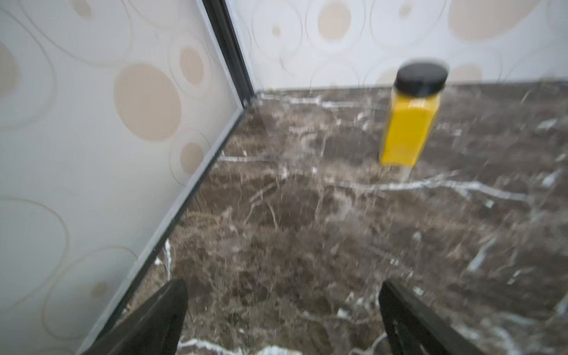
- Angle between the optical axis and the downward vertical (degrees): 41
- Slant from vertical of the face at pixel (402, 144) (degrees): 3
